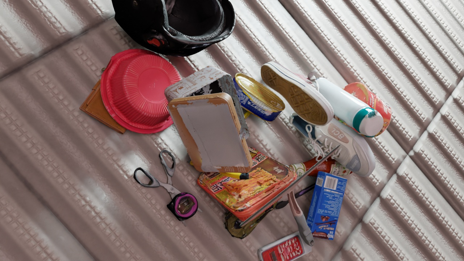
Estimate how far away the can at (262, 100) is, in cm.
82.6
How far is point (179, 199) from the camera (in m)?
0.73
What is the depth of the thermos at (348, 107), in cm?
83.4
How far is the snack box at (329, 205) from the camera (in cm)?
81.4
